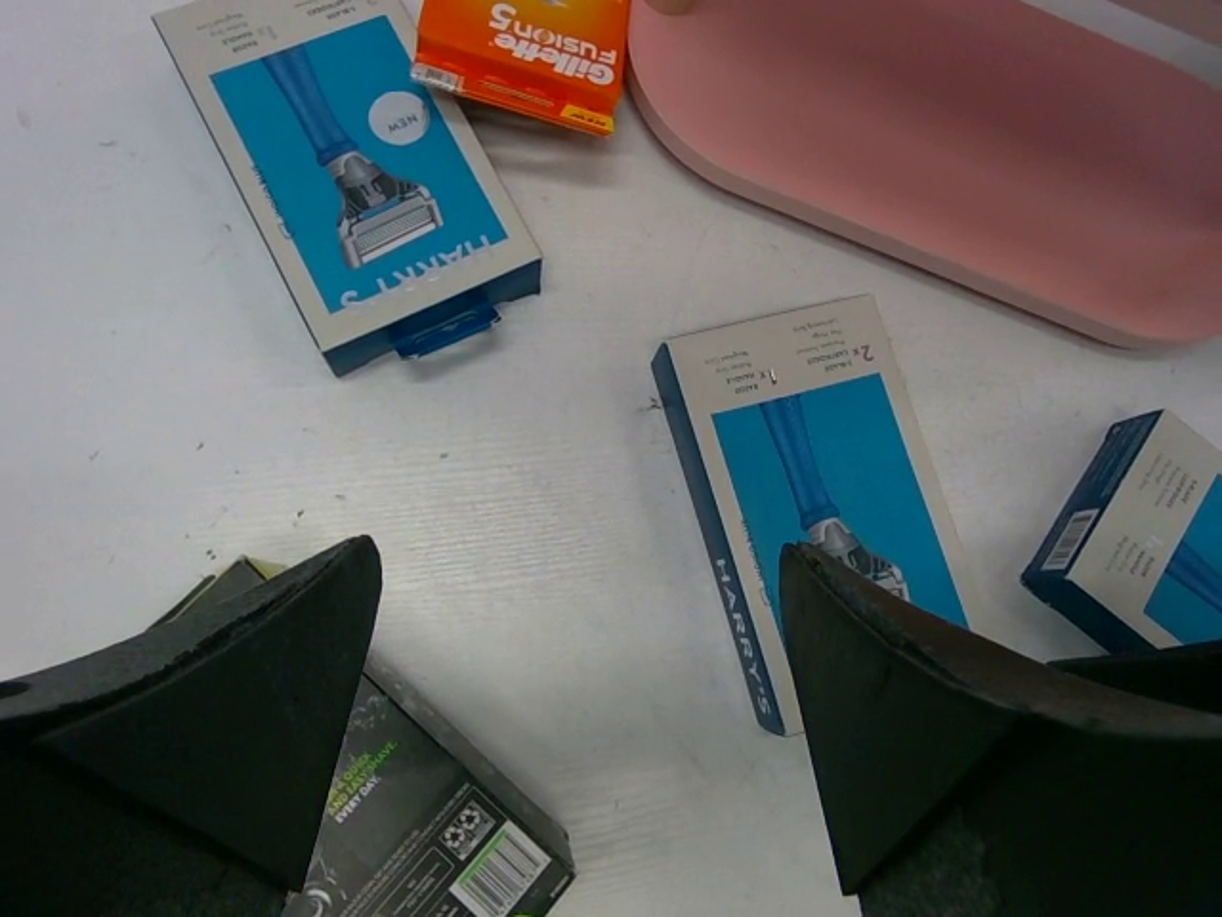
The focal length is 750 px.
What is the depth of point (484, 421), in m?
0.369
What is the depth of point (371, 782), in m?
0.280
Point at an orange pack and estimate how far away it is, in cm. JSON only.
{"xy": [545, 58], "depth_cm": 35.7}
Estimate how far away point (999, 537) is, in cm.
39.5
